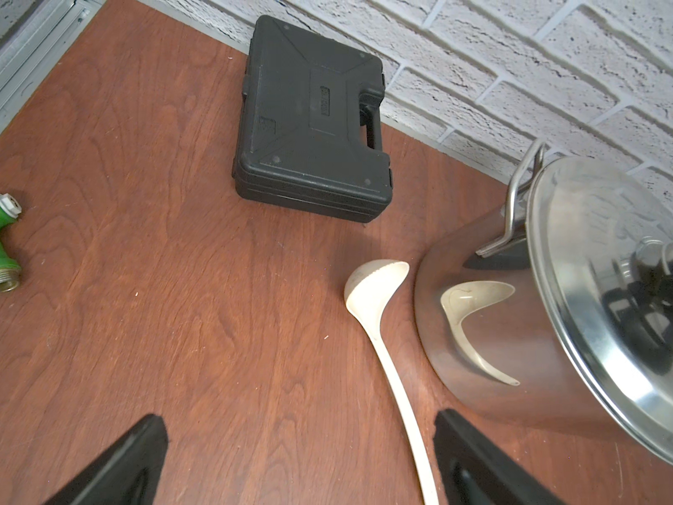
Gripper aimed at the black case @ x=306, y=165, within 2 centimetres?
No.
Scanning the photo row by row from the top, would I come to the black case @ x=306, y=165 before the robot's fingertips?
Yes.
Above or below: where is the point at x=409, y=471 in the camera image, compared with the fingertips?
Below.
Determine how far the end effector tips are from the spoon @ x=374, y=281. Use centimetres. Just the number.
22.2
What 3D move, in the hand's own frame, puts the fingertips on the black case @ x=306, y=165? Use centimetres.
0.5 right, then 3.4 up, then 25.9 forward
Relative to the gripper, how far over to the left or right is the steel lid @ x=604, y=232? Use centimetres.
25.3 right
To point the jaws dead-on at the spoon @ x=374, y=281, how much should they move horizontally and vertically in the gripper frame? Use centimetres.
7.7 right, then 6.7 down
